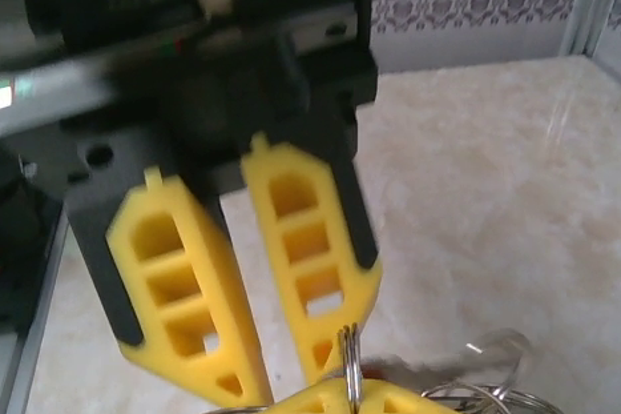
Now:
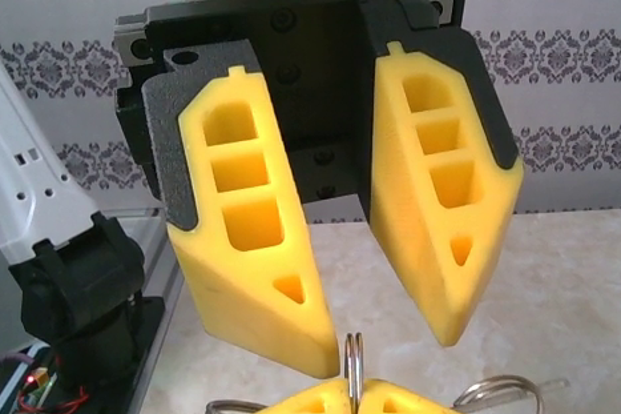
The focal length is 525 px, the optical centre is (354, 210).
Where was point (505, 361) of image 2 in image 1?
[404, 203]
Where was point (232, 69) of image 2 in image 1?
moved
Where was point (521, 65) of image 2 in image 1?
out of view
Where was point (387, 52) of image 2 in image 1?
moved
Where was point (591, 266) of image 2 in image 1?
[484, 116]
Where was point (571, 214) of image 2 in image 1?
[468, 69]
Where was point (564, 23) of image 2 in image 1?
out of view
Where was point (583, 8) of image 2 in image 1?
out of view
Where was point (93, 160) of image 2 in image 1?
out of view
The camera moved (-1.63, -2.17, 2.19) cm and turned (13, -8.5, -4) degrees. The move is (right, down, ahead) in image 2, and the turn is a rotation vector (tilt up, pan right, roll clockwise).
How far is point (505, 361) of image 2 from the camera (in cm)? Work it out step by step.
Same point in image 1: (404, 203)
Lens distortion: small
Without the rotation = (404, 203) rotated by (-13, 8.5, 4) degrees = (483, 332)
Parallax in y = 332 - 361 = -29 px
Pixels from centre = 332 - 210 = 122 px
Depth = (focal length × move down - pixels from centre × move ahead) / parallax = (525 × (-2.17) - 122 × 2.19) / (-29) = (-1139.25 - 267.18) / (-29) = -1406.43 / (-29) = 48.5 cm
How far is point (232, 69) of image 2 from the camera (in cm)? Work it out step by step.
Same point in image 1: it moved, so can't triangulate
Estimated depth ≈ 11.8 cm
